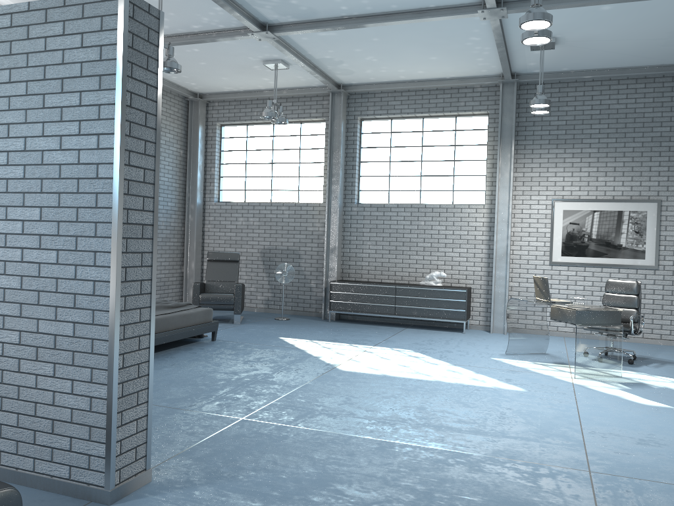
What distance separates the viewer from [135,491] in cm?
300

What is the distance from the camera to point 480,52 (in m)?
8.02

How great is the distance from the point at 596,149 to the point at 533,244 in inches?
66.6

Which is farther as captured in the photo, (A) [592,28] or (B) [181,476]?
(A) [592,28]

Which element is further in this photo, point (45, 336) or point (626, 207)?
point (626, 207)

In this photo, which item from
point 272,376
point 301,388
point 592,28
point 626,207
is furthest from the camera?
point 626,207

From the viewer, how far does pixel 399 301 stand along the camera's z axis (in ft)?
30.5

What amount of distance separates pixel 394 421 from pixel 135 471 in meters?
1.98

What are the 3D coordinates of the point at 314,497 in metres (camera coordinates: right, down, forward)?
(-0.12, 1.26, 3.01)

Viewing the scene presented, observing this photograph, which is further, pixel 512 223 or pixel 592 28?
pixel 512 223

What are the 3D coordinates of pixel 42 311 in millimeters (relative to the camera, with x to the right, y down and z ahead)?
(-1507, 301, 2987)

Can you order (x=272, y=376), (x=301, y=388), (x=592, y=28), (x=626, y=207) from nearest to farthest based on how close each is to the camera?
(x=301, y=388), (x=272, y=376), (x=592, y=28), (x=626, y=207)

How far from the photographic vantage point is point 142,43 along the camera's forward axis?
2.94m

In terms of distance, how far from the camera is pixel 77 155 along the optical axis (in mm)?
2907

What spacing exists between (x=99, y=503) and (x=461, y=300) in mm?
6838

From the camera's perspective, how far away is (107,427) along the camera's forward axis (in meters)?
2.84

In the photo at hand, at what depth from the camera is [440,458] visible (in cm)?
362

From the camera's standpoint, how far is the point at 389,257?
9881 millimetres

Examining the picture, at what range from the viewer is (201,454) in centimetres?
356

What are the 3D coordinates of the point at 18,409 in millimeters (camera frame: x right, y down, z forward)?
(-1663, 815, 3045)

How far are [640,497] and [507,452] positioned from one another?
0.82m

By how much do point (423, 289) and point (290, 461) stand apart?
5943 mm

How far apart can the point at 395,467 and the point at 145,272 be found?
1.82 metres
